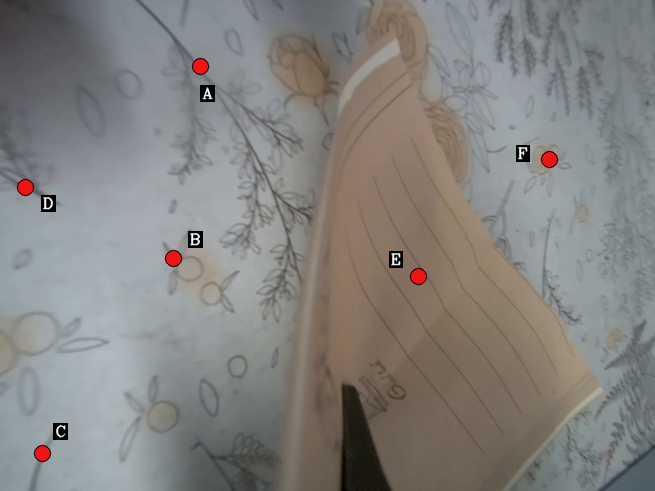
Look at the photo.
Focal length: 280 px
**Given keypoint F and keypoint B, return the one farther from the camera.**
Keypoint F

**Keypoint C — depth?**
7.3 centimeters

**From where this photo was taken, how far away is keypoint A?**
8.0 centimeters

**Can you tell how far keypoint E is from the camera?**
10.7 centimeters

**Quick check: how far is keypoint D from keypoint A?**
5.1 centimeters

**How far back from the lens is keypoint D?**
7.0 centimeters

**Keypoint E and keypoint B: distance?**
8.5 centimeters

